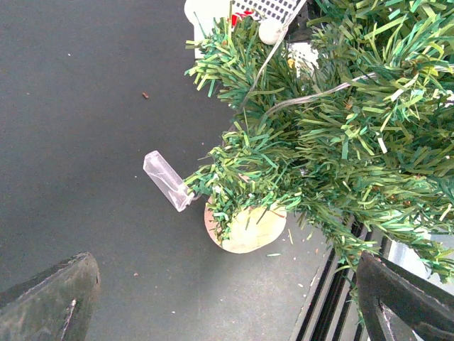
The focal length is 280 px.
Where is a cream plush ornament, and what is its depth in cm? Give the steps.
Position in the image: (270, 28)
Edges: (261, 39), (279, 21)
Apparent size = √((279 − 261)² + (39 − 21)²) = 25 px
Actual size ≈ 1.5 cm
Depth = focal length × actual size ÷ apparent size = 280 × 1.5 ÷ 25 = 16.8 cm
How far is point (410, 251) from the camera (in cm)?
46.3
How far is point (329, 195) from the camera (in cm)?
21.8
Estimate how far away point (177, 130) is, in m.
0.405
